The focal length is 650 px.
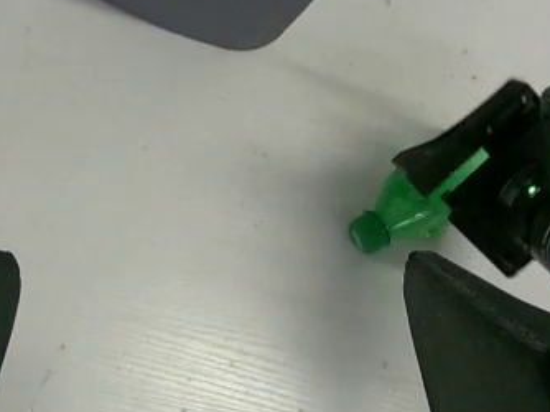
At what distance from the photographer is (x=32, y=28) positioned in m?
0.472

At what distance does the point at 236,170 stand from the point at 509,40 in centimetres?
33.9

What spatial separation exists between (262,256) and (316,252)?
4.6 centimetres

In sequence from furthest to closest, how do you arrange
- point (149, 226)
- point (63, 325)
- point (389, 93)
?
point (389, 93)
point (149, 226)
point (63, 325)

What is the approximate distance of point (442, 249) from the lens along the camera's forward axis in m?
0.551

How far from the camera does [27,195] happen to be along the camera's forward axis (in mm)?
435

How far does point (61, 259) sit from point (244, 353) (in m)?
0.144

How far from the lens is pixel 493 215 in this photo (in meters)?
0.446

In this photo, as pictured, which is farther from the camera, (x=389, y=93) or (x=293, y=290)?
(x=389, y=93)

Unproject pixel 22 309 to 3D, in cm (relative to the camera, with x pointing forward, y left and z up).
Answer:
(41.3, 16.6, -6.7)

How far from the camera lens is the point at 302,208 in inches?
20.16

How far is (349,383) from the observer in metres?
0.483

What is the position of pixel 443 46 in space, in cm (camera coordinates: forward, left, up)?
(62.2, -16.1, 15.2)

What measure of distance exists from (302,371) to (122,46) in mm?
282

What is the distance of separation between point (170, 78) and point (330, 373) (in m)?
0.257

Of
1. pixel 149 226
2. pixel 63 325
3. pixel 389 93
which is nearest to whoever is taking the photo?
pixel 63 325

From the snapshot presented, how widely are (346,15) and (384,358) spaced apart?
304mm

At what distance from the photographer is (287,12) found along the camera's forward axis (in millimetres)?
483

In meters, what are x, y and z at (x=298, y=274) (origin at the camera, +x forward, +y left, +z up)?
(0.494, -0.017, -0.052)

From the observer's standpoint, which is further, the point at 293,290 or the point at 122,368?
the point at 293,290

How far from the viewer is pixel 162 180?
475 millimetres

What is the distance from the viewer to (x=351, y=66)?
57.3cm

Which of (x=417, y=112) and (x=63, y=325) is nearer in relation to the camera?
(x=63, y=325)
